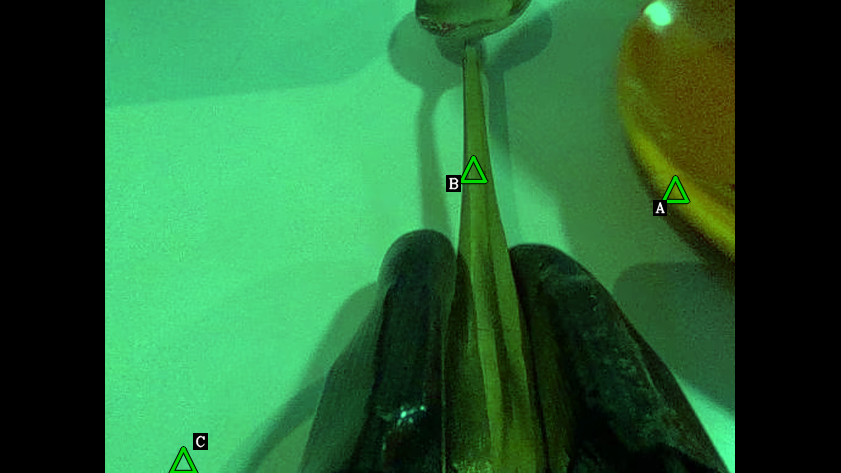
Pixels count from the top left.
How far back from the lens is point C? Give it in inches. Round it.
The range from the camera to point C is 4 inches.
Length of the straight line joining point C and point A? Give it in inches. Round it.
The direct distance between point C and point A works out to 4 inches.
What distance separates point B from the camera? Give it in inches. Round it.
The camera's distance to point B comes out to 5 inches.
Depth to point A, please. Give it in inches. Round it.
Relative to the camera, point A sits at a depth of 4 inches.
